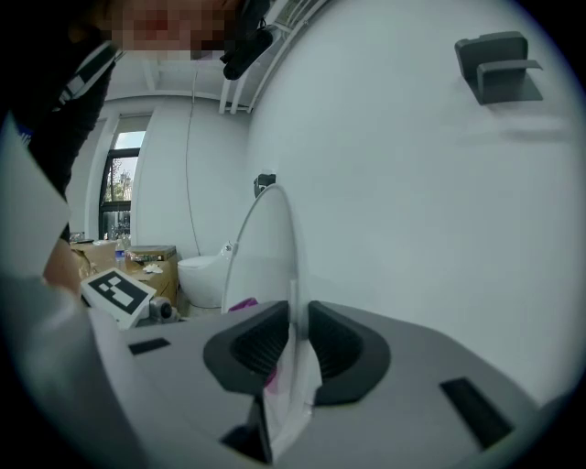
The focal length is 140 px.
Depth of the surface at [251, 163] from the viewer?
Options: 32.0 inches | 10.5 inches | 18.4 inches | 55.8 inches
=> 55.8 inches
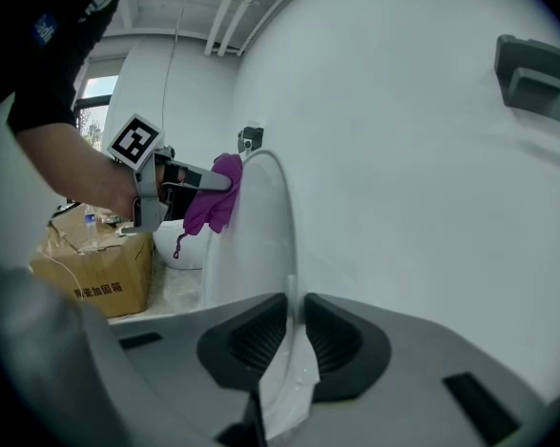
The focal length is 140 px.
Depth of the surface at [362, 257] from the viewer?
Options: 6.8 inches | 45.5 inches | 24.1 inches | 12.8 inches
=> 12.8 inches
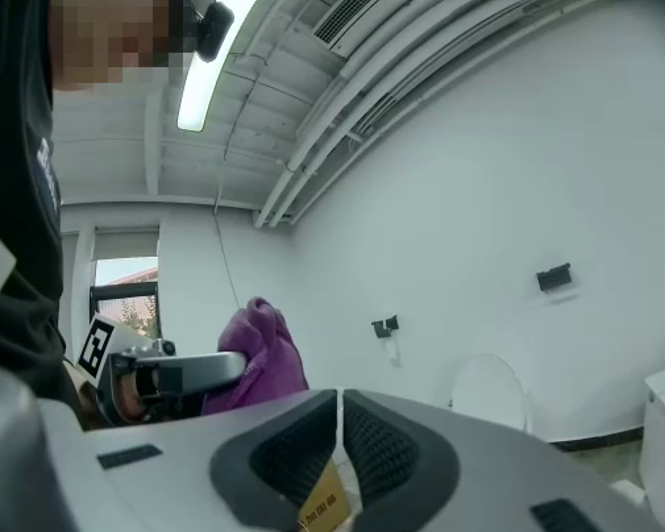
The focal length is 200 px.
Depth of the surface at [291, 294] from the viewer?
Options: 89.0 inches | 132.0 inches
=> 89.0 inches
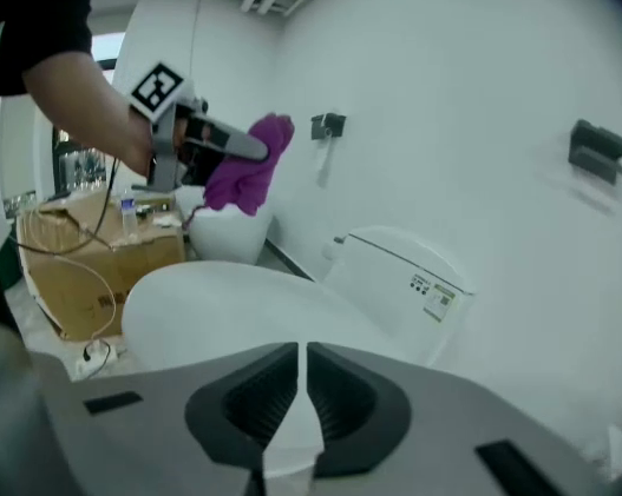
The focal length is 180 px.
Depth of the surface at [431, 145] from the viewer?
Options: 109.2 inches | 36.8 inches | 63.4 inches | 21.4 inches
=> 21.4 inches
